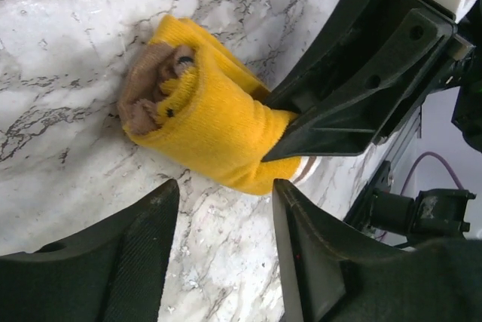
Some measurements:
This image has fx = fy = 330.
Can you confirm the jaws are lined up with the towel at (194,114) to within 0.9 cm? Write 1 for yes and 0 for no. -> 0
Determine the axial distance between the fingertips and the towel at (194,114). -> 1.2 in
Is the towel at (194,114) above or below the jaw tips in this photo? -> above
